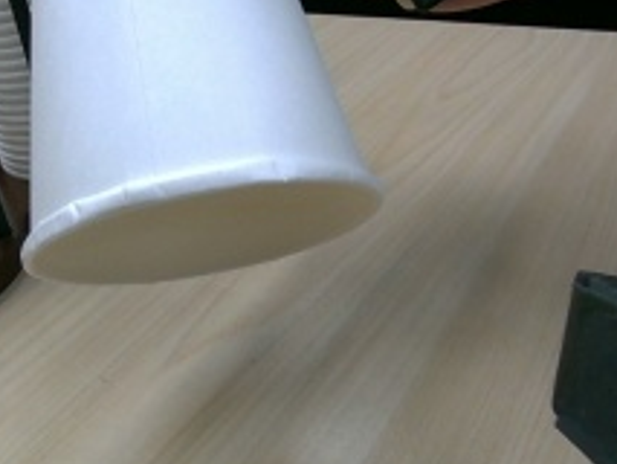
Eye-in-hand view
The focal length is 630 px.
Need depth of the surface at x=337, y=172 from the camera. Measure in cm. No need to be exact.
12 cm

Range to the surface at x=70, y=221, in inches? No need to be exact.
4 in

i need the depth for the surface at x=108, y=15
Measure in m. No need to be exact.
0.12 m

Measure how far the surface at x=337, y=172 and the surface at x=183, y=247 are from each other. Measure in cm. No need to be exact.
4 cm

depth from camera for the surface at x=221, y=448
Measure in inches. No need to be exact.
7 in

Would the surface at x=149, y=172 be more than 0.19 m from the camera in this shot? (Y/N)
N

